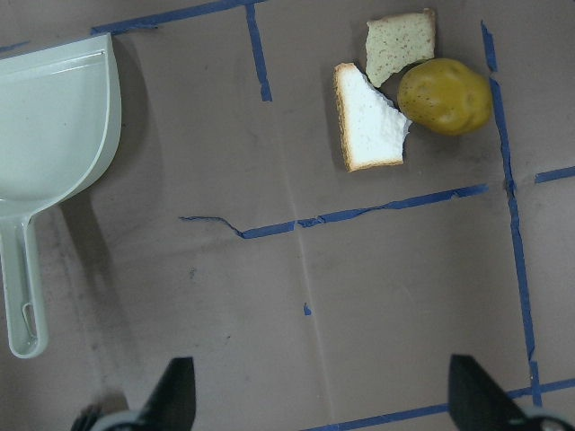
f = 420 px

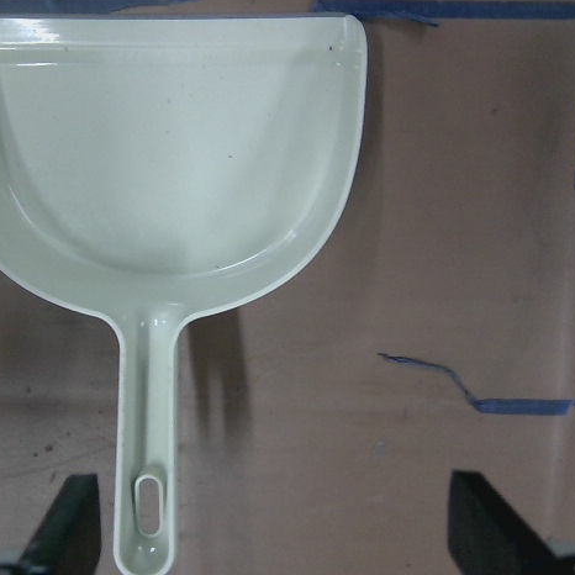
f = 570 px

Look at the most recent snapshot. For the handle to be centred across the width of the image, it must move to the right.
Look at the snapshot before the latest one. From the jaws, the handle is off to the left as seen in the photo.
